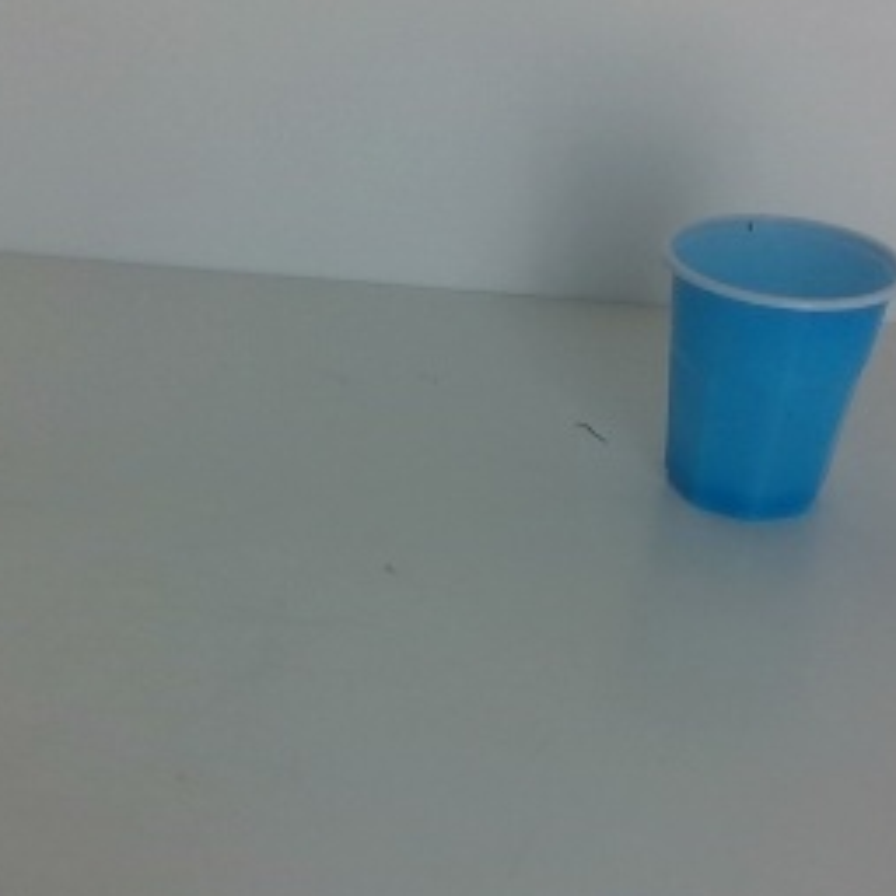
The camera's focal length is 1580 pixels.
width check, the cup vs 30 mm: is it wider Yes.
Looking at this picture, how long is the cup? 93 mm.
